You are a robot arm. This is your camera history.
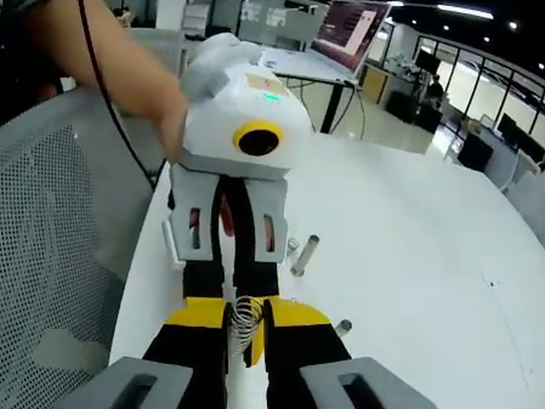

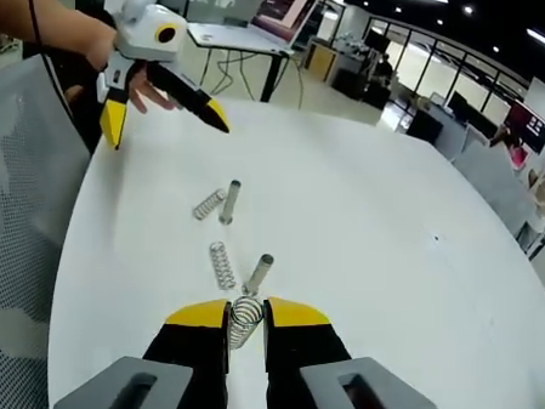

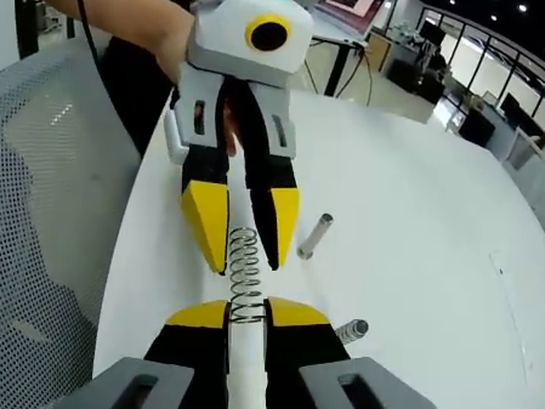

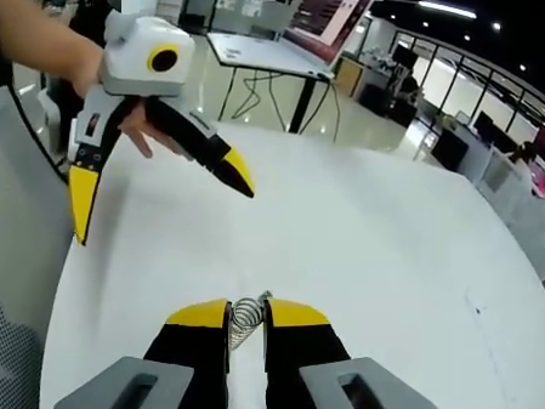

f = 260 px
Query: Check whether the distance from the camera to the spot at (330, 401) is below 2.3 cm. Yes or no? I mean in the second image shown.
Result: no
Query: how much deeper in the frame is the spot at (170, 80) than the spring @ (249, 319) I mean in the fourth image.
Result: 7.5 cm
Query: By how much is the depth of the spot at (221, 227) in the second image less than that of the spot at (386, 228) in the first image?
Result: 10.2 cm
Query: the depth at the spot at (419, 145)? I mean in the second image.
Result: 93.5 cm
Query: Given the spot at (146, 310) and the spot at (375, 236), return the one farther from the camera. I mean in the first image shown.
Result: the spot at (375, 236)
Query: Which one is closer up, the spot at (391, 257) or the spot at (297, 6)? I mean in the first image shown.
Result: the spot at (391, 257)
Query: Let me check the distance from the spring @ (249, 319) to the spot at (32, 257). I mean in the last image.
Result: 21.9 cm
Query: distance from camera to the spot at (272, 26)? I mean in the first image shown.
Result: 451.0 cm
